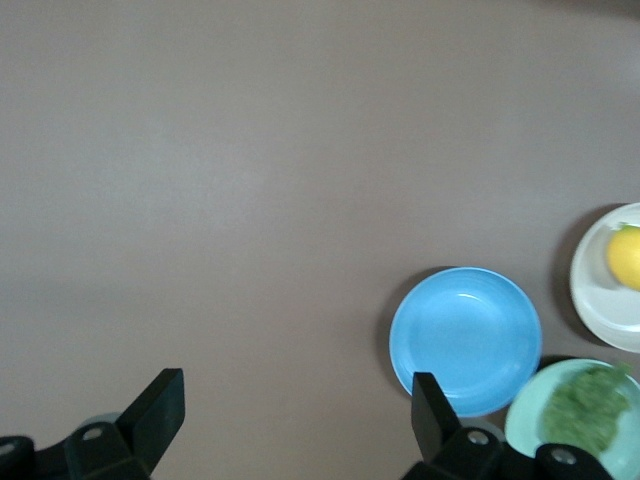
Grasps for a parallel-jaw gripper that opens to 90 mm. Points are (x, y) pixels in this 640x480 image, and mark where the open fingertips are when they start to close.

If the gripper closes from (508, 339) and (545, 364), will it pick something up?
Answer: Yes

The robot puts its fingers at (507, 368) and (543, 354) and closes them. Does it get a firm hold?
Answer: No

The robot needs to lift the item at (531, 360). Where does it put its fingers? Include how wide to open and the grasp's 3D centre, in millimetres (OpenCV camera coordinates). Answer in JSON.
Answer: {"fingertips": [[507, 341], [550, 346]], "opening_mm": 58, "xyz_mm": [273, 132, 511]}

